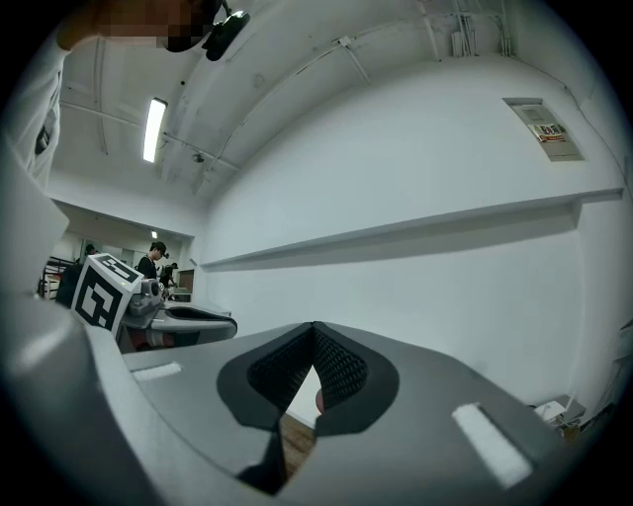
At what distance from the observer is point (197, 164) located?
2.357 meters

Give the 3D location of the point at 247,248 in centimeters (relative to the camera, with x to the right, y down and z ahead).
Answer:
(-73.3, -2.3, 150.7)

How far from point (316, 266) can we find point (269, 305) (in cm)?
68.4

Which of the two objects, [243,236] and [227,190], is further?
[227,190]

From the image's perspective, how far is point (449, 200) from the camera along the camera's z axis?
534 millimetres

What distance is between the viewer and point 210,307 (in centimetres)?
203.3

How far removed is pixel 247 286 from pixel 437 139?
2.151m

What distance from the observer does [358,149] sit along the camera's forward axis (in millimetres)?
893

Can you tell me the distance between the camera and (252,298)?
158.9cm

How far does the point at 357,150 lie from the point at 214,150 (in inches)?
104.27

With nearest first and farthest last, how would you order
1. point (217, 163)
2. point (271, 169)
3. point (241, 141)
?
point (271, 169) → point (241, 141) → point (217, 163)

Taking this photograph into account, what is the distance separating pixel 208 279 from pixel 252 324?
2087 mm

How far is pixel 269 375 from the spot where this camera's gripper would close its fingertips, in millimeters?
48

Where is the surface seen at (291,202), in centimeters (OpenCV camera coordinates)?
(-21.1, -40.6, 120.0)

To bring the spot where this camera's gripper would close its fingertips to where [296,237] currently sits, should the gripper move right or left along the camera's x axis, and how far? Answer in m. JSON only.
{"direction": "left", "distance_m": 0.142}

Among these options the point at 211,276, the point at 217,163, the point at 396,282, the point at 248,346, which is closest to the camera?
the point at 248,346

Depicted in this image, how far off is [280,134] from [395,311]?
229.7cm

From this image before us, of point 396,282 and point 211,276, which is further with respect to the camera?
point 211,276

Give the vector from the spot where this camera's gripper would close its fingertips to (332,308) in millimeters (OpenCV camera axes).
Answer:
(118, 347, 875)

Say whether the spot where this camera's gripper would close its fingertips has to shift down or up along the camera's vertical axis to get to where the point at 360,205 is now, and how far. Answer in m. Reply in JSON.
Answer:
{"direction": "up", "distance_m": 0.314}

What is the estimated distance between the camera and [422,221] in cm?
65.3

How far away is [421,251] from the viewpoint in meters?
0.715

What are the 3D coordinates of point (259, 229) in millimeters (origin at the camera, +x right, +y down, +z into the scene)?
(-566, -209, 1422)

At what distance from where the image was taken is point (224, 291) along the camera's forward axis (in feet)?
7.014

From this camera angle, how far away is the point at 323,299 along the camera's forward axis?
1036 mm

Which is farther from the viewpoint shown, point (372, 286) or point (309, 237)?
point (309, 237)

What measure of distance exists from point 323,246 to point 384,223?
508 millimetres
